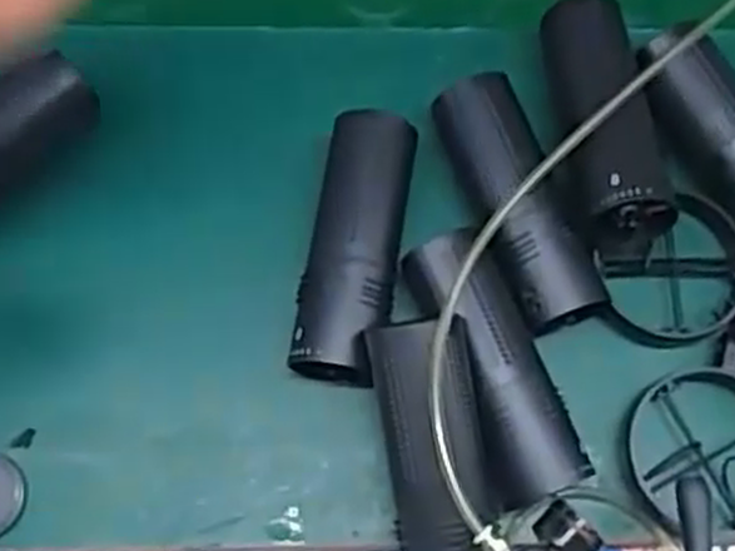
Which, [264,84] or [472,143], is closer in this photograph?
[472,143]

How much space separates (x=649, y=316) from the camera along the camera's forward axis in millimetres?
636

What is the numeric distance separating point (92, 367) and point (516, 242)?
289mm

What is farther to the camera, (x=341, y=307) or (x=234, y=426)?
(x=234, y=426)

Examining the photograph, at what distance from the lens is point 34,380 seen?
2.114ft

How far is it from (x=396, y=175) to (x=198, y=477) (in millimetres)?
221

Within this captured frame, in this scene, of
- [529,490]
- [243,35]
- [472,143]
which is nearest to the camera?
[529,490]

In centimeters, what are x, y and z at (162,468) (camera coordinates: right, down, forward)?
(-12.7, 12.0, 61.1)

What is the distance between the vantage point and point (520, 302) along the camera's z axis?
1.920 feet

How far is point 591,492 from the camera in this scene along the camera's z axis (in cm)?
58.5

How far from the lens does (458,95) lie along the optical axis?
61.2 cm

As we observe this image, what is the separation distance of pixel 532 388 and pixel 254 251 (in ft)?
0.729

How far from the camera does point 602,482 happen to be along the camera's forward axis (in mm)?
584

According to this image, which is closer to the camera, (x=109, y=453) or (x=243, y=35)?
(x=109, y=453)

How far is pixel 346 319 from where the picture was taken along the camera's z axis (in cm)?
56.3

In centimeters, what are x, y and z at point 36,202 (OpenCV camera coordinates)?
(-21.9, -4.8, 65.4)

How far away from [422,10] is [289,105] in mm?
132

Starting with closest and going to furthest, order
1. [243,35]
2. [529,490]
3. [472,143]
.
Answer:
[529,490] < [472,143] < [243,35]

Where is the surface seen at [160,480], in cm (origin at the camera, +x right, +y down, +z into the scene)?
(-12.7, 12.5, 60.4)

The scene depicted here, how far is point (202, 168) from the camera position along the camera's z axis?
26.77 inches

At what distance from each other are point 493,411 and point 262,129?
264mm

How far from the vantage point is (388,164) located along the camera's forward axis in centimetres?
58.9

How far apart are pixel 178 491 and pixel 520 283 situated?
9.52 inches
